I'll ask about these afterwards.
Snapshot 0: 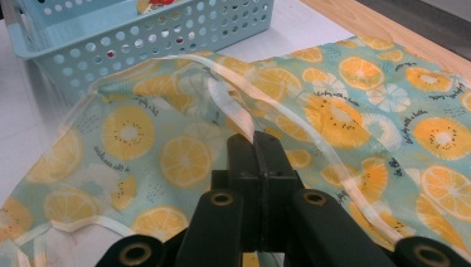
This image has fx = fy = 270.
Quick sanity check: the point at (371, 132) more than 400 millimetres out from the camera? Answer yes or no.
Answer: No.
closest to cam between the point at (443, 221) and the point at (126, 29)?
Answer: The point at (443, 221).
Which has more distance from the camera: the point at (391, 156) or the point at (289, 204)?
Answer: The point at (391, 156).
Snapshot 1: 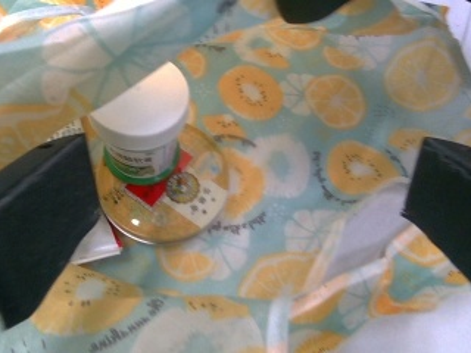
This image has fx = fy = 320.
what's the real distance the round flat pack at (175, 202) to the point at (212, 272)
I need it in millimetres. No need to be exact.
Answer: Approximately 45 millimetres.
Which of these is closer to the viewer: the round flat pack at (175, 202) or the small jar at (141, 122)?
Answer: The small jar.
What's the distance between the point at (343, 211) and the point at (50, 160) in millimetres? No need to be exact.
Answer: Approximately 179 millimetres.
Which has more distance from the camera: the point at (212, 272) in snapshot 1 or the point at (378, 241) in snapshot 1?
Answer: The point at (378, 241) in snapshot 1.
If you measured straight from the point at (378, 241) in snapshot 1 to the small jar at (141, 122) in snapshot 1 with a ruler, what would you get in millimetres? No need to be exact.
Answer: Approximately 165 millimetres.
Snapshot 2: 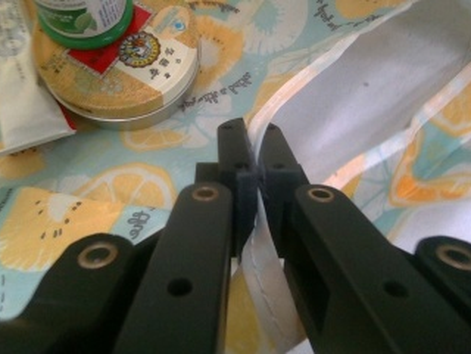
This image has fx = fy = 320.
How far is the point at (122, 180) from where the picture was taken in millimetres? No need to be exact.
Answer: Approximately 140 millimetres.
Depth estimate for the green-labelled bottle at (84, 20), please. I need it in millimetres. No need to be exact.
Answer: Approximately 116 millimetres.
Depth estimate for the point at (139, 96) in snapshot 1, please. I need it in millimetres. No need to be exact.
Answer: Approximately 125 millimetres.
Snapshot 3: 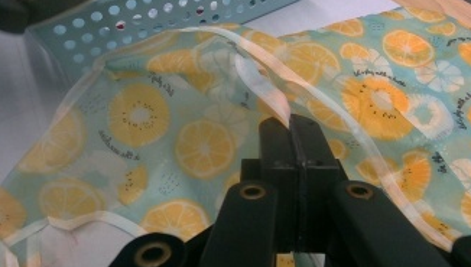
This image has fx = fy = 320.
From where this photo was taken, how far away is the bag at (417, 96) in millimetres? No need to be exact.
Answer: Approximately 266 millimetres.
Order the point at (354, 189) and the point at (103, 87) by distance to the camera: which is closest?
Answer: The point at (354, 189).
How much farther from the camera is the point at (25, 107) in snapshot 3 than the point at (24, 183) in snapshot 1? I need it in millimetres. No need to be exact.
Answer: 247 millimetres.
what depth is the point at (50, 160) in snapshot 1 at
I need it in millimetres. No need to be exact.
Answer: Approximately 68 millimetres.
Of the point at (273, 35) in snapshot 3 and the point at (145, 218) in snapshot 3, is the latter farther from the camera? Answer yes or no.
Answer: No.
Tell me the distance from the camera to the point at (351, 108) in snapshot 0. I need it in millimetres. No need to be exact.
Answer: Approximately 289 millimetres.
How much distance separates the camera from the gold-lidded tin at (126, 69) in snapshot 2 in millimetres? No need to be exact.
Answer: Approximately 131 millimetres.
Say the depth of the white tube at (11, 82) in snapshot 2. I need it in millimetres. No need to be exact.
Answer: Approximately 132 millimetres.
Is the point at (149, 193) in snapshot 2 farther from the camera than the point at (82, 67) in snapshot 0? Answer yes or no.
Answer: No.
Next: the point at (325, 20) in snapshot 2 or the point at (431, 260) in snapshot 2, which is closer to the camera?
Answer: The point at (431, 260) in snapshot 2.
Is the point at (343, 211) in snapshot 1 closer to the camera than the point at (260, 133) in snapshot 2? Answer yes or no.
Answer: No.
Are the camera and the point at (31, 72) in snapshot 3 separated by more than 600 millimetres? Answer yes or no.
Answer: No.
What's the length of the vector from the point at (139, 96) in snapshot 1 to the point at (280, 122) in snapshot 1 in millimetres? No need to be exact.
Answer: Approximately 124 millimetres.
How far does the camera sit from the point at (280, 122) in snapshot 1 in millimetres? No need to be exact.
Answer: Approximately 228 millimetres.
